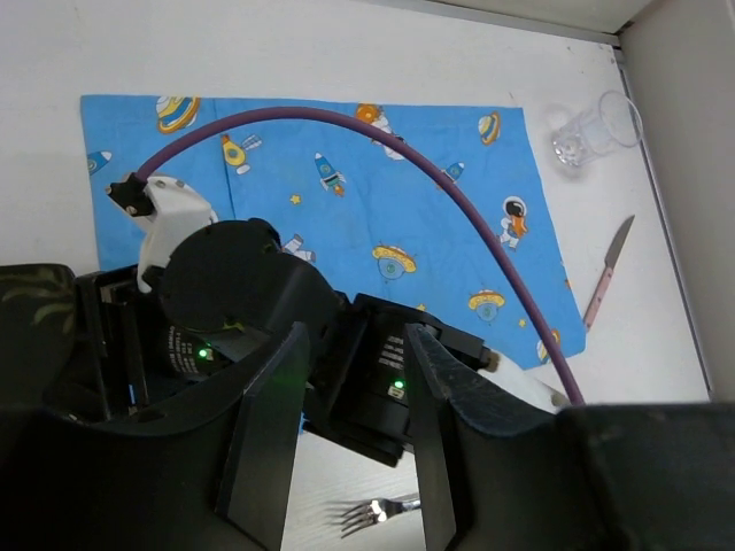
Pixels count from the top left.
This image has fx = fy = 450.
Q1. For alignment with the cloth at (350, 207), would you move the gripper left or right?
A1. Going by the photo, left.

Q2. How far is the cloth at (350, 207) from me, looking through this camera, in centimetres?
A2. The depth is 51.3 cm.

